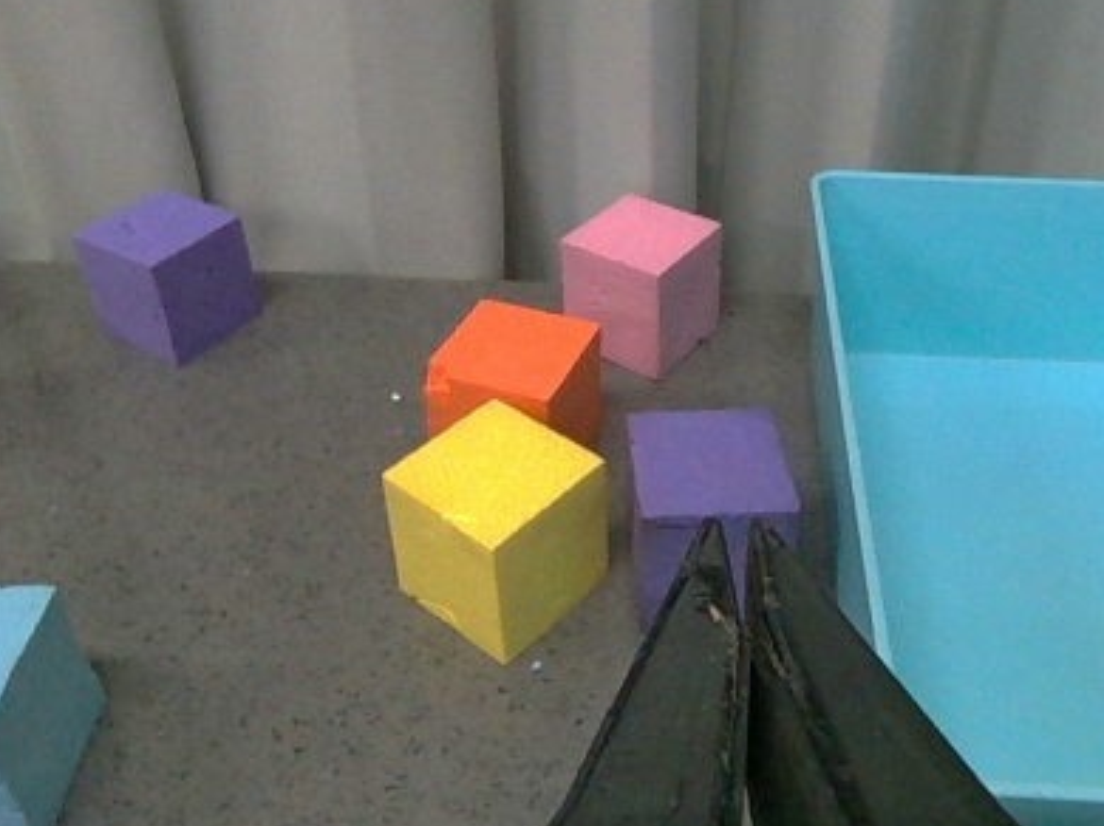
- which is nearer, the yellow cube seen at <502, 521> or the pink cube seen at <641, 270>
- It's the yellow cube.
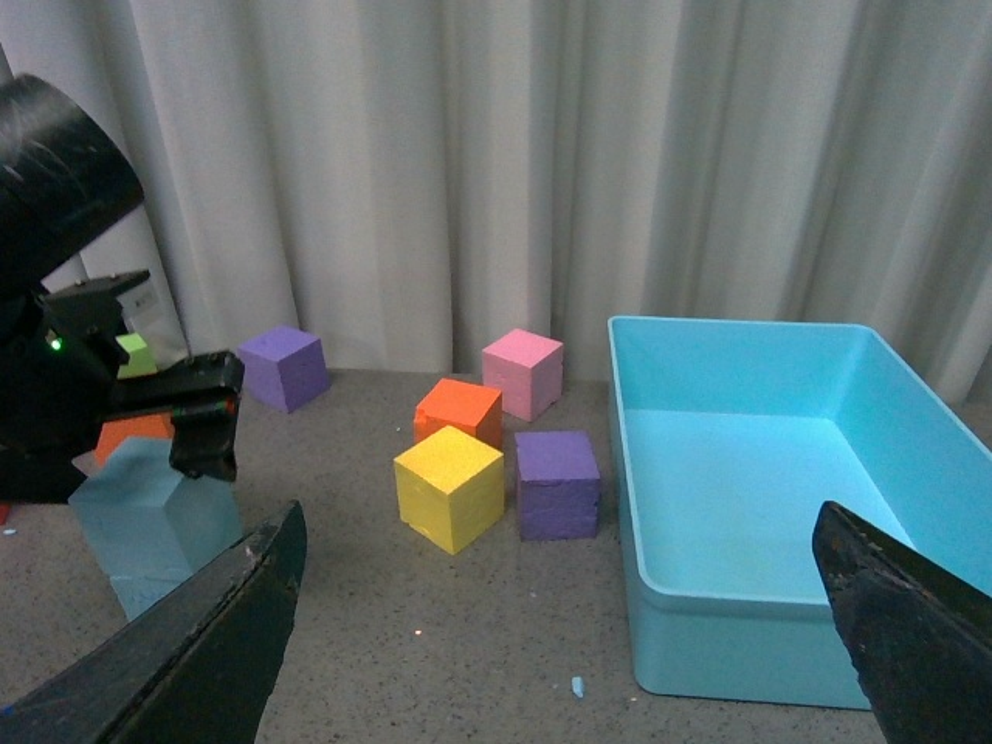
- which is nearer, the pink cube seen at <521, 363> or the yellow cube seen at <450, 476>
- It's the yellow cube.
